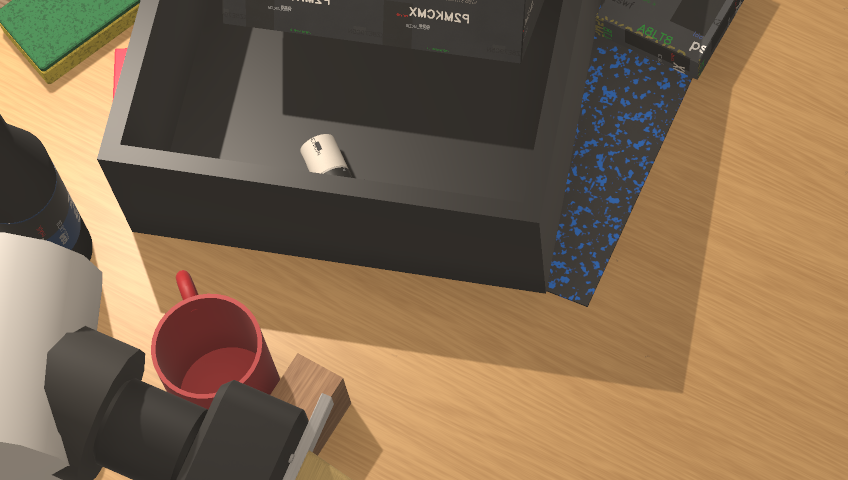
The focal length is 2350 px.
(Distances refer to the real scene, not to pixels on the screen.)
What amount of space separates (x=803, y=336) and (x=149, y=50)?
19.22 inches

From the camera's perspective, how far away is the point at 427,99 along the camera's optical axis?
1.696 m

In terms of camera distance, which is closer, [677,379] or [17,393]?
[17,393]

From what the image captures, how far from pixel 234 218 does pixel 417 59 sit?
196 millimetres

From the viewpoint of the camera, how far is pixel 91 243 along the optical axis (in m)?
1.671

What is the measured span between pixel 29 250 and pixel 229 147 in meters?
0.471

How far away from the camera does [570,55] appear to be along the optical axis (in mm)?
1569

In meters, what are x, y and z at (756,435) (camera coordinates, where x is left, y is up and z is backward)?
(-0.223, -0.131, -1.577)

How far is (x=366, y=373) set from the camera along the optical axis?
161.8 cm

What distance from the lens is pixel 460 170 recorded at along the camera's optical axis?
167.1 centimetres

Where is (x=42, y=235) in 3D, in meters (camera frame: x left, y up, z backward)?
(0.258, 0.003, -1.587)

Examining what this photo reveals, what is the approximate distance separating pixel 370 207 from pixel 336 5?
0.495 feet

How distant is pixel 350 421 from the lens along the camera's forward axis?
1.605m

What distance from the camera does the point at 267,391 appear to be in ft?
5.151

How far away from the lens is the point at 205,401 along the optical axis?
152.4 cm

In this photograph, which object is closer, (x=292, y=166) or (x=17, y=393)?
(x=17, y=393)

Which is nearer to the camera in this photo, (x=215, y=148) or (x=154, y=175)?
(x=154, y=175)
